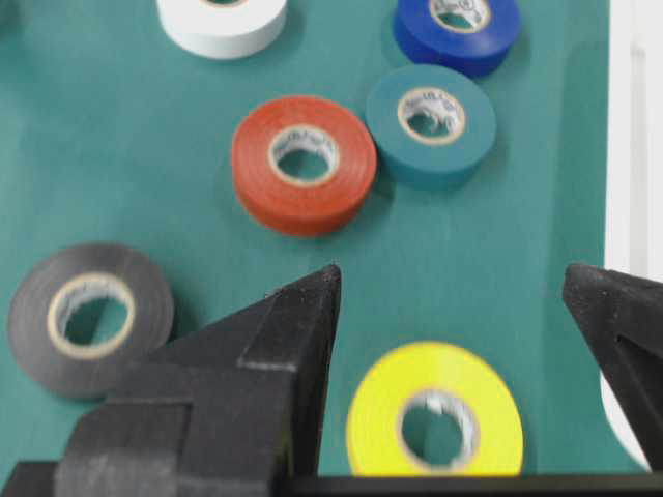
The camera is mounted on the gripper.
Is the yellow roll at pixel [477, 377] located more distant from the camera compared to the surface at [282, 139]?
no
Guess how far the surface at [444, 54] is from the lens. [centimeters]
Depth: 38.4 centimeters.
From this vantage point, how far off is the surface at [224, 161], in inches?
The surface at [224, 161] sits about 14.2 inches away.
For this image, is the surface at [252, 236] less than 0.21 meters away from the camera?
no
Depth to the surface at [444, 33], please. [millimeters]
Maybe 391 millimeters.
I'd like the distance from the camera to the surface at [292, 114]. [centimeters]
Roughly 35.4 centimeters from the viewpoint.
